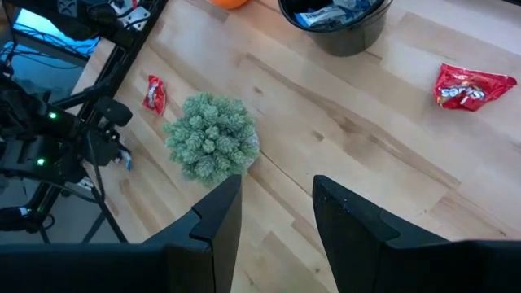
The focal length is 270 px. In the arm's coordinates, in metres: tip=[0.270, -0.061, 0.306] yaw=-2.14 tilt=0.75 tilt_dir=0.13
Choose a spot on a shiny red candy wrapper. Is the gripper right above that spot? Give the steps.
Shiny red candy wrapper: pixel (467, 88)
Where the gripper would land: (381, 194)
Offset right in the image ≈ 0.110 m
Offset up in the image ≈ 0.129 m
Image right, in the arm's axes = (cos(yaw), sin(yaw)) = (cos(-2.14), sin(-2.14)) = (-0.539, -0.842)
Image up, in the arm's axes = (-sin(yaw), cos(yaw)) = (0.842, -0.539)
Move = offset right × image right + offset up × image up = 0.110 × (-0.539, -0.842) + 0.129 × (0.842, -0.539) = (0.049, -0.162) m
Target = tip + move = (0.270, -0.061) + (0.049, -0.162) = (0.319, -0.223) m
Distance to move = √(0.049² + (-0.162)²) = 0.169 m
Lined up (within 0.02 m)? 0.169 ≥ 0.02, so no
